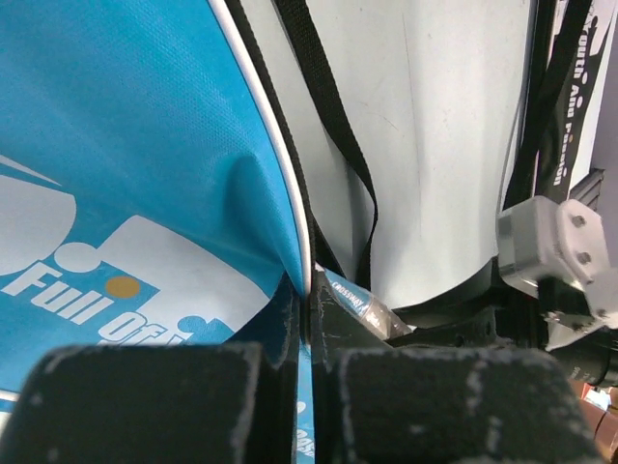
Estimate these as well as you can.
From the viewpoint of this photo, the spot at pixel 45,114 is 0.135 metres away.
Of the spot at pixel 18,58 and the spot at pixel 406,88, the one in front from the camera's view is the spot at pixel 18,58.
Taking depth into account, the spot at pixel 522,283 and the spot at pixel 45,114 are 0.211 metres apart.
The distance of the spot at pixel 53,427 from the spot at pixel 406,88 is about 0.292 metres.
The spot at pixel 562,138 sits 0.414 metres from the camera.
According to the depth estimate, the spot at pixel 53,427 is 0.031 metres from the camera.
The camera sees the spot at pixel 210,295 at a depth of 0.185 metres.
